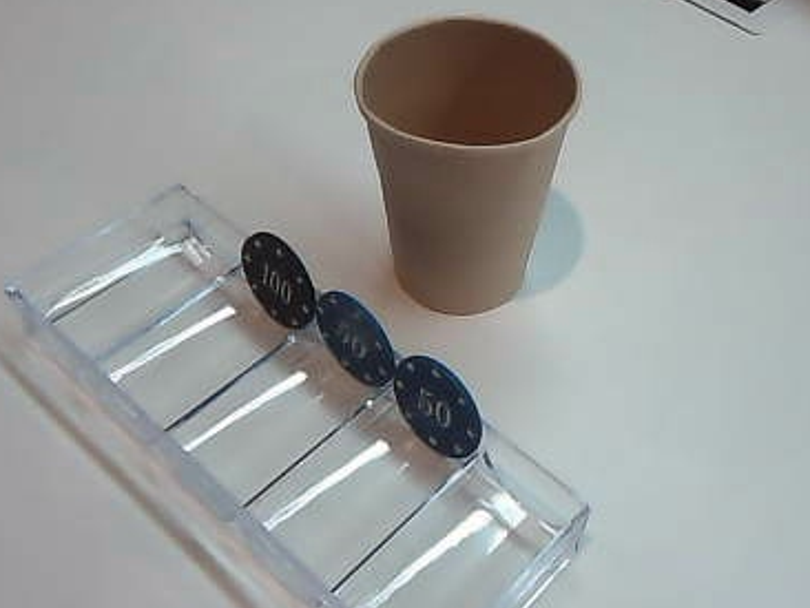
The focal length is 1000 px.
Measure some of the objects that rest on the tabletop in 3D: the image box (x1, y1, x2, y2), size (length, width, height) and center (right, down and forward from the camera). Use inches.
1. brown paper cup: [354, 18, 580, 314]; [2.9, 2.8, 3.6]; [0.8, -1.8, 14.6] in

